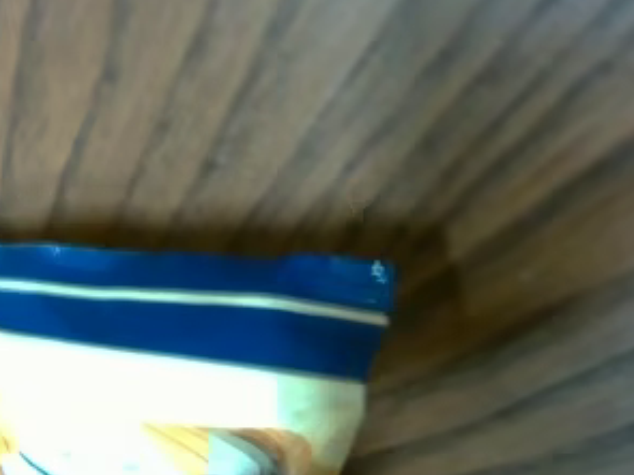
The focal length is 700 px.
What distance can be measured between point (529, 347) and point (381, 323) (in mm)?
18

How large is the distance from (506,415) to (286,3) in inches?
2.25

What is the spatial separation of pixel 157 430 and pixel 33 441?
35mm

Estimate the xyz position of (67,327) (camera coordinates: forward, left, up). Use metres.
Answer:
(0.104, 0.038, -0.014)

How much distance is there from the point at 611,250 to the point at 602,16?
23 mm

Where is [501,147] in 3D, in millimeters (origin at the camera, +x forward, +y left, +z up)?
(72, -18, 9)

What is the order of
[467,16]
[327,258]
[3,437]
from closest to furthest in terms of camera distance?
[467,16] < [327,258] < [3,437]

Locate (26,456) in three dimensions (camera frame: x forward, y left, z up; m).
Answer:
(0.126, 0.055, -0.042)

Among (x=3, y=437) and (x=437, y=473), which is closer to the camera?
(x=437, y=473)

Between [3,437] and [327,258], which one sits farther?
[3,437]

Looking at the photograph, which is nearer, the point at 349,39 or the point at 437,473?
the point at 349,39

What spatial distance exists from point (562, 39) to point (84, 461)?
3.87 inches

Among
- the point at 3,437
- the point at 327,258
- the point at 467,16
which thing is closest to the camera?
the point at 467,16

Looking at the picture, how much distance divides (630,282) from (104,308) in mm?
69

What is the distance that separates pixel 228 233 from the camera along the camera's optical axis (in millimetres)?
96

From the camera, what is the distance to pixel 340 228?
8.7 cm

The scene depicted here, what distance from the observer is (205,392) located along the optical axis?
94 mm

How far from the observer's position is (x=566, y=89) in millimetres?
67

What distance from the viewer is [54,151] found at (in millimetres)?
105

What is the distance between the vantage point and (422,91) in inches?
2.87

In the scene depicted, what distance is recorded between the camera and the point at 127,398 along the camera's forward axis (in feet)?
0.337

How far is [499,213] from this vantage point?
0.076m

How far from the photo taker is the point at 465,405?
93mm
